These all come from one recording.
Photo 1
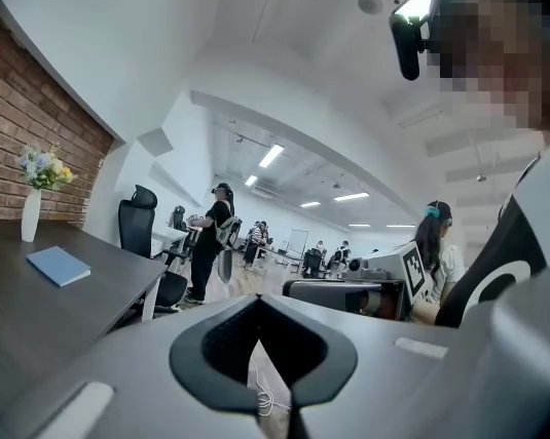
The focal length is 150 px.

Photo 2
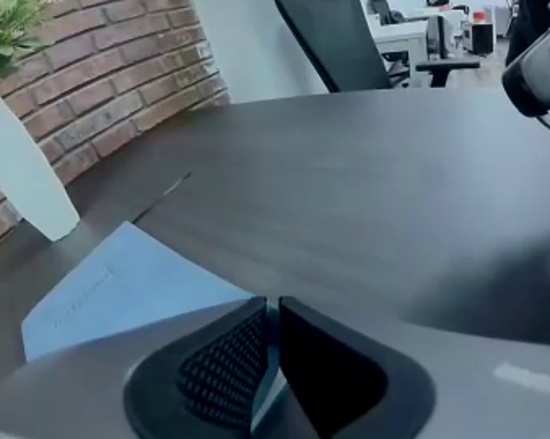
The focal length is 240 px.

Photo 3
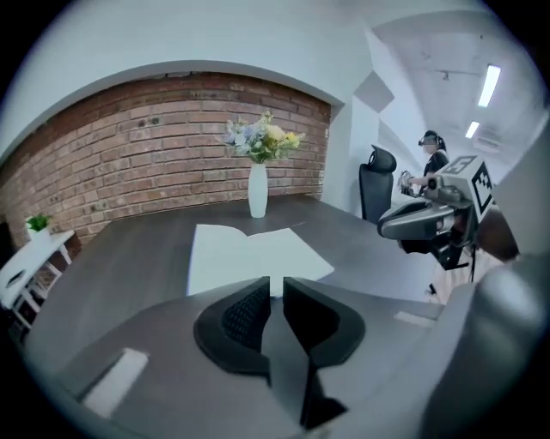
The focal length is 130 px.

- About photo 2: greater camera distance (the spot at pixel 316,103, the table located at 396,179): the spot at pixel 316,103
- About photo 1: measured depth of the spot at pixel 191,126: 2.0 m
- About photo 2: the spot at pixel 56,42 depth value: 0.3 m
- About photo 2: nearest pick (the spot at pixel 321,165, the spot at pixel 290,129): the spot at pixel 321,165
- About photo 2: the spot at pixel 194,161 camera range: 0.3 m
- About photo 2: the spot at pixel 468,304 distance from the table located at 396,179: 0.1 m
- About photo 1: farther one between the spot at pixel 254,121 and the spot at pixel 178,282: the spot at pixel 254,121
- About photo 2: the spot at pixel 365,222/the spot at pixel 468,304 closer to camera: the spot at pixel 468,304
